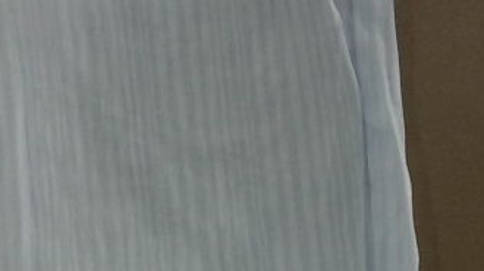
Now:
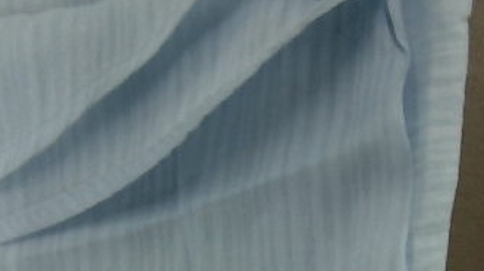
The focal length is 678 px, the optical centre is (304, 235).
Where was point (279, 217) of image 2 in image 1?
out of view
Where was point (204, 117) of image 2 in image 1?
out of view
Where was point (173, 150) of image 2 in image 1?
out of view
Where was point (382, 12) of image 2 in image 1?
out of view
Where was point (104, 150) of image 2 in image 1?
out of view
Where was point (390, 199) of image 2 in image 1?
out of view
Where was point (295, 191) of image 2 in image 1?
out of view
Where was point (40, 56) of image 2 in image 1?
out of view
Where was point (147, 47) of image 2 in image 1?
out of view
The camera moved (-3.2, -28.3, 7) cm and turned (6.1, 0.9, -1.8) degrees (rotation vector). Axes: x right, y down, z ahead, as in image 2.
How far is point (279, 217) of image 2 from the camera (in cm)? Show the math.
Match in image 1: out of view, so can't triangulate
Depth by eye ≈ 19.6 cm
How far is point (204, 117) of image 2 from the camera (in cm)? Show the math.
Match in image 1: out of view, so can't triangulate
Depth by eye ≈ 20.6 cm
